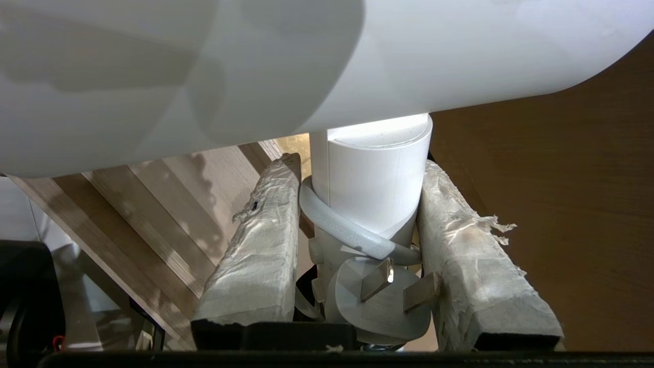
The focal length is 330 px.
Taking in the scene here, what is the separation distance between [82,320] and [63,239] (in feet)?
0.404

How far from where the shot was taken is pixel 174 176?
1.589 feet

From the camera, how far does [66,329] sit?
48.0 cm

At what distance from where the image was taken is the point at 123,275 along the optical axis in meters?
0.326

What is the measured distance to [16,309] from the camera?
488 mm

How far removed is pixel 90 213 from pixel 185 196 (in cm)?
14.5

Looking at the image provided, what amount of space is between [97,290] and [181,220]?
166mm

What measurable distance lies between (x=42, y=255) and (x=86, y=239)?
0.775 ft

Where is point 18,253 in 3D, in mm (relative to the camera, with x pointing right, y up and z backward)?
(-429, -91, -451)

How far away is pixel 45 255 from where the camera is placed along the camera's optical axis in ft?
1.517

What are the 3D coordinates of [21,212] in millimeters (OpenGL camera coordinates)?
(-417, -34, -442)

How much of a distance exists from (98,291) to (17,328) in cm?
13.5

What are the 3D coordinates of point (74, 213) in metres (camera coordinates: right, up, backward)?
(-0.252, -0.026, -0.324)

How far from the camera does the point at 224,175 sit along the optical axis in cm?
51.7

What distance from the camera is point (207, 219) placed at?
0.504m

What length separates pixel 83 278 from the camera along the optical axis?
1.563 feet

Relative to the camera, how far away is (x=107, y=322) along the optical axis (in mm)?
494
